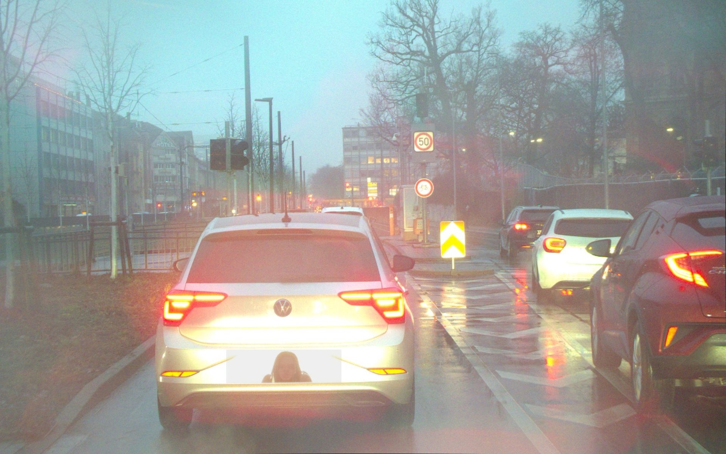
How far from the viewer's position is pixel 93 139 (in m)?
7.30

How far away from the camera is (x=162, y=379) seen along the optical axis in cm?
786

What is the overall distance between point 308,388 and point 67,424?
6.60ft

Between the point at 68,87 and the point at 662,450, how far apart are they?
168 inches

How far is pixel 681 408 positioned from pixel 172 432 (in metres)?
3.23

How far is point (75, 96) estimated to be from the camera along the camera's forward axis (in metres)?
7.30

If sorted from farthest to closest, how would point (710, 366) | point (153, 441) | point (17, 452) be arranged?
point (710, 366) → point (153, 441) → point (17, 452)

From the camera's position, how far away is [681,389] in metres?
8.25

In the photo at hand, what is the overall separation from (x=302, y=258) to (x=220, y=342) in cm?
71

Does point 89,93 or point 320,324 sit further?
point 320,324

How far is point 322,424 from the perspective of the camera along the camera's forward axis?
25.6ft

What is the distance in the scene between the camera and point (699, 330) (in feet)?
27.0

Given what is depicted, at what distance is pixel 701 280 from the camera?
8313 millimetres

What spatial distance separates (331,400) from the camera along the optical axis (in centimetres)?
783

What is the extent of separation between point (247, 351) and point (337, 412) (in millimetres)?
656

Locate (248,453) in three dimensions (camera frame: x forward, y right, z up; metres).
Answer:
(7.70, -0.66, -1.36)

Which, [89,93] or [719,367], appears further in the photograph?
[719,367]

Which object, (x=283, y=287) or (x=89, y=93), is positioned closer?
(x=89, y=93)

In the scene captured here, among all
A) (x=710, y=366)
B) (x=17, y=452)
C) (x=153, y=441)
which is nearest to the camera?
(x=17, y=452)

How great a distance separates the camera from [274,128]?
7846mm

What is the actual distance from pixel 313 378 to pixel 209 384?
2.07ft

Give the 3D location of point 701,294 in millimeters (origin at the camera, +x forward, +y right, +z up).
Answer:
(8294, 2183, -460)

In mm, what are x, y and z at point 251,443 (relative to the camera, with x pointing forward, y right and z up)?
(7686, -647, -1306)
